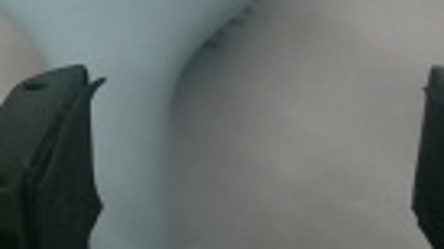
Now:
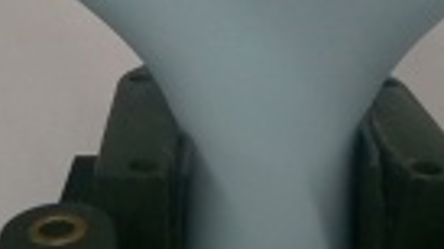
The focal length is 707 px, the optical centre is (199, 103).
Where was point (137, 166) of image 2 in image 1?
on the gripper
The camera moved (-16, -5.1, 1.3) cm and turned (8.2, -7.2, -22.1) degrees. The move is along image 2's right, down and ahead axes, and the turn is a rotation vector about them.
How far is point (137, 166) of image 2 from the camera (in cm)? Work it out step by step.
In image 1: it moves with the camera, so can't triangulate
Estimated depth ~ 7.9 cm
